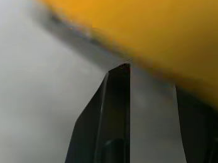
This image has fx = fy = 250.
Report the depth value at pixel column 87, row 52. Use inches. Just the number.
5.5
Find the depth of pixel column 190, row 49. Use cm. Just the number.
7.4
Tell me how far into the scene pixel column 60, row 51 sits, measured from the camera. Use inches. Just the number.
5.7
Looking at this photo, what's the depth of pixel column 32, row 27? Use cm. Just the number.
16.1
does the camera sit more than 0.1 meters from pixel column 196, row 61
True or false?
false
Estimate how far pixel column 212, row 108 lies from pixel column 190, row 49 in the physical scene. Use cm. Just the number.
2.0
